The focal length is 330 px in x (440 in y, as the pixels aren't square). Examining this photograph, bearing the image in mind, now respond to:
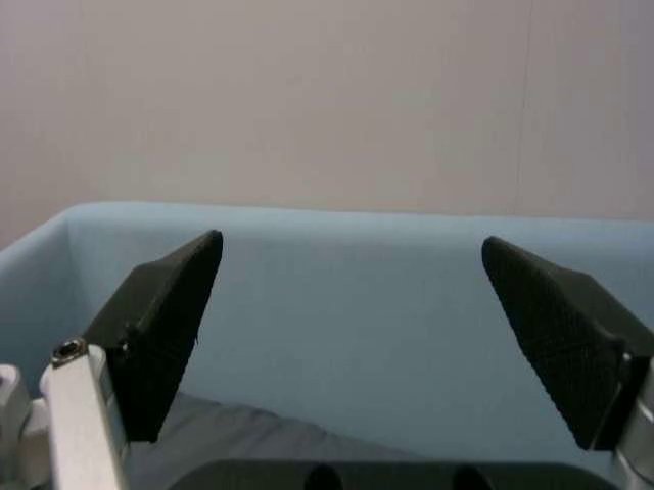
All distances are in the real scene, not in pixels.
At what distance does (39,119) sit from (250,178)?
729 millimetres

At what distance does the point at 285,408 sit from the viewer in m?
0.830

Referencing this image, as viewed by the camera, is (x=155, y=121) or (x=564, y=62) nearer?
(x=564, y=62)

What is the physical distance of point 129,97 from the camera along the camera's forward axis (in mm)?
897

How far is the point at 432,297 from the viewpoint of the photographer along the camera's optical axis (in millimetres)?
660

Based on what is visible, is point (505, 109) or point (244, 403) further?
point (244, 403)

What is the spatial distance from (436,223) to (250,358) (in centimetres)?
50.8

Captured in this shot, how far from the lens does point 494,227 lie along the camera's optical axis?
627mm

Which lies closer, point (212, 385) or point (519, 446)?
point (519, 446)

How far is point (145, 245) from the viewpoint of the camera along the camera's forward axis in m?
0.875

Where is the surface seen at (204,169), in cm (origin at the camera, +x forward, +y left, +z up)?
(87.6, 31.6, 15.3)

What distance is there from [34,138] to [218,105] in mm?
679

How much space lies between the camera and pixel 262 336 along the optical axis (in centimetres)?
81.0

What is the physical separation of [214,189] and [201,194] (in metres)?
0.041

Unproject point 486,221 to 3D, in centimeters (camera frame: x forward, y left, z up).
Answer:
(64.1, -31.6, 3.8)

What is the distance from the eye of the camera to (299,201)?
813 millimetres

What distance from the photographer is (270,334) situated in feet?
2.630

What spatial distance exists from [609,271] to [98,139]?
1240 mm

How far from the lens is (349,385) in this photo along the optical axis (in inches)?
29.87

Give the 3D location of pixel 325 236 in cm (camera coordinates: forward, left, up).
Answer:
(71.2, -0.3, 1.7)

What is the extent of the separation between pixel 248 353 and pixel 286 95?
48.1 centimetres
